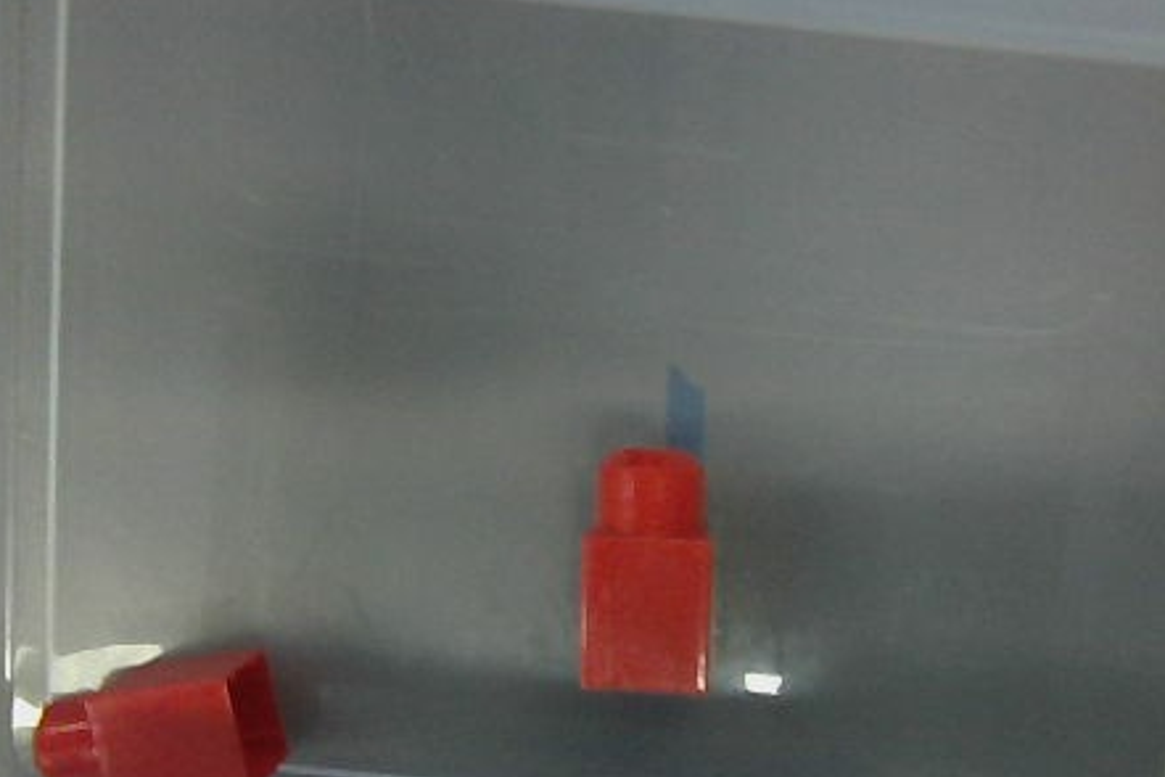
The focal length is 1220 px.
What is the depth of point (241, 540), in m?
0.329
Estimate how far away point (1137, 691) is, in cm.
32.7
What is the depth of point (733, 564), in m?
0.326
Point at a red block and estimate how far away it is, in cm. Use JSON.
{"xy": [651, 561], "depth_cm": 29.0}
